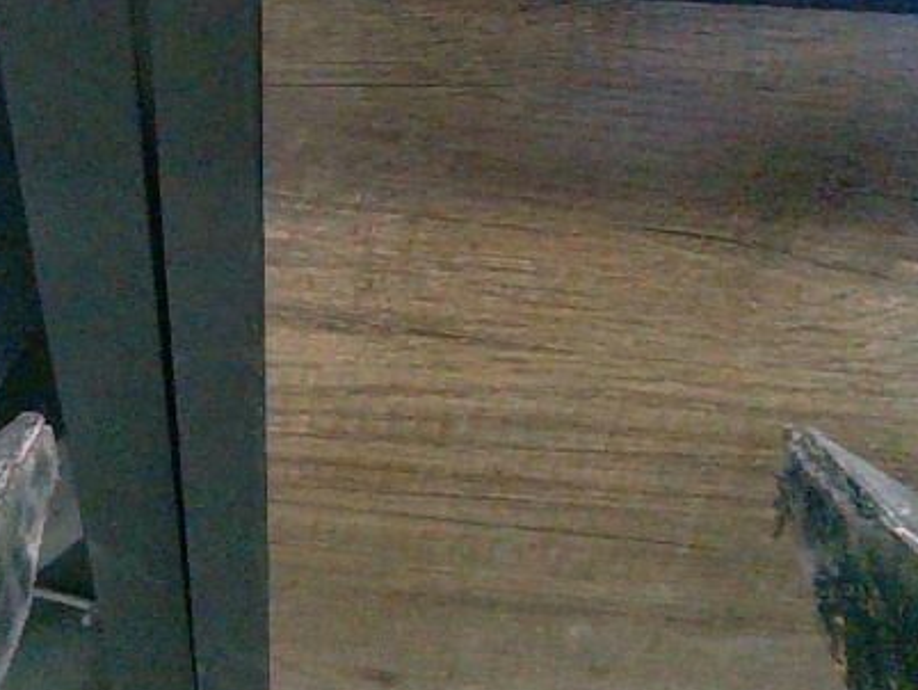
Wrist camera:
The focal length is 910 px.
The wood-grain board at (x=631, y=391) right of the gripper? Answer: Yes
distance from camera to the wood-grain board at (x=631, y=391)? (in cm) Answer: Looking through the camera, the wood-grain board at (x=631, y=391) is about 29.2 centimeters away.
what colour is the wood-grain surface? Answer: brown
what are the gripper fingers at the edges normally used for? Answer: they're used for grasping and holding objects.
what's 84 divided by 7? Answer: 12
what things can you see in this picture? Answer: there's a wood-grain surface, a dark grey strip with a black gap running down it, and two worn gripper fingers.
